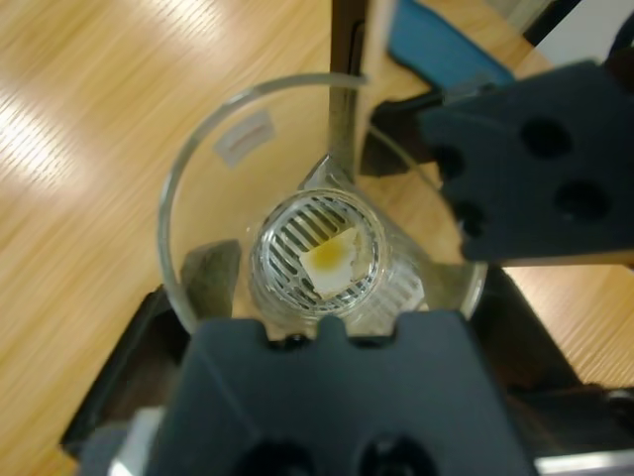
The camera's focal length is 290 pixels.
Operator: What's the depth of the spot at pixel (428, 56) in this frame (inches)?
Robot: 7.0 inches
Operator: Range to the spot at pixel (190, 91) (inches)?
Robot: 7.0 inches
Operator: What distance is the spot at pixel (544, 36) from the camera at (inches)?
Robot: 7.2 inches
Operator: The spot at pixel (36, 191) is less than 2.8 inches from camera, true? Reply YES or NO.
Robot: NO
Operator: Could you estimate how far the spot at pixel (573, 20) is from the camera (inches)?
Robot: 7.3 inches
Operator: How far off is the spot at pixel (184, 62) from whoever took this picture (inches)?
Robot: 7.0 inches
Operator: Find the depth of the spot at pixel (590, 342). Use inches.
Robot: 6.8 inches
